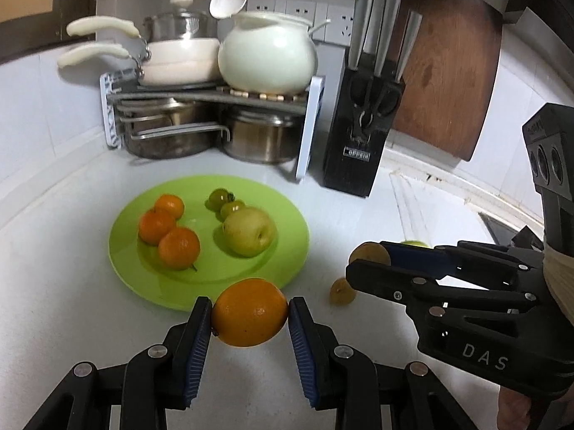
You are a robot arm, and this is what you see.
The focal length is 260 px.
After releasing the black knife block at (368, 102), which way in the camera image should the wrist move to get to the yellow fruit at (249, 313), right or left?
left
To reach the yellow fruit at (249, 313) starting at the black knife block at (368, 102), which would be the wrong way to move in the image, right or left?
right
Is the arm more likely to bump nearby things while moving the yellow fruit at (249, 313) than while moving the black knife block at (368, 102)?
no
